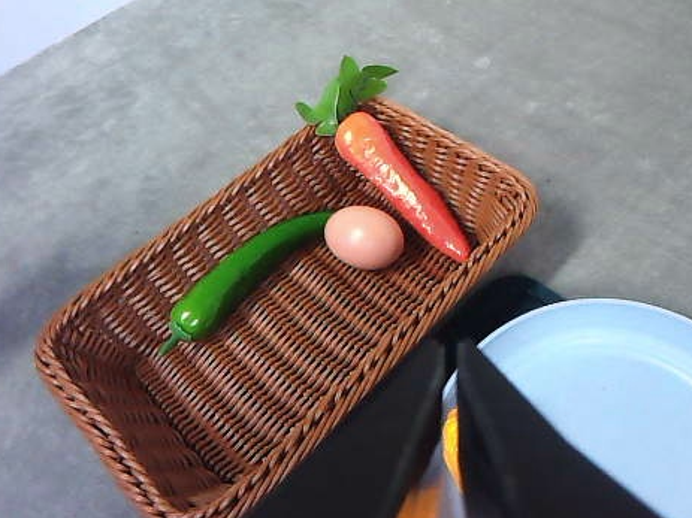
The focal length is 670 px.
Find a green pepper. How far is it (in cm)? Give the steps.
Location: (242, 275)
Endpoints: (159, 348), (310, 212)
Size in pixels = √((310 − 159)² + (348 − 212)²) = 203 px
Physical size ≈ 13.9 cm
Depth = focal length × physical size ÷ size in pixels = 670 × 13.9 ÷ 203 = 45.9 cm
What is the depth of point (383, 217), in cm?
46.8
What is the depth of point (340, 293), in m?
0.480
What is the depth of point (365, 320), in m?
0.463
